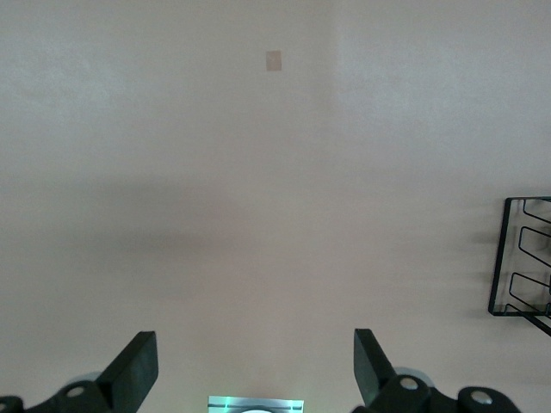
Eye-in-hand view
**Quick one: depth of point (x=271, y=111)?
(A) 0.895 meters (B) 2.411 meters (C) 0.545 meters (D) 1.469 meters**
(C) 0.545 meters

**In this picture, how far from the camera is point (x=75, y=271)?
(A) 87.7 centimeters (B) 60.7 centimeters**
(B) 60.7 centimeters

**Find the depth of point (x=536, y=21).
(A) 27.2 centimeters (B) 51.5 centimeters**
(B) 51.5 centimeters

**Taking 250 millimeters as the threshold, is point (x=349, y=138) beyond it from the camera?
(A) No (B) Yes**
(B) Yes

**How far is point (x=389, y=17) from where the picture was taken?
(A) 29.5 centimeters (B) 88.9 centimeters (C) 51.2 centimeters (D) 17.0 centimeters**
(C) 51.2 centimeters

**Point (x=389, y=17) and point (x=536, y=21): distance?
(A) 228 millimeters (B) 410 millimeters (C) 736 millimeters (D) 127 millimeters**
(A) 228 millimeters

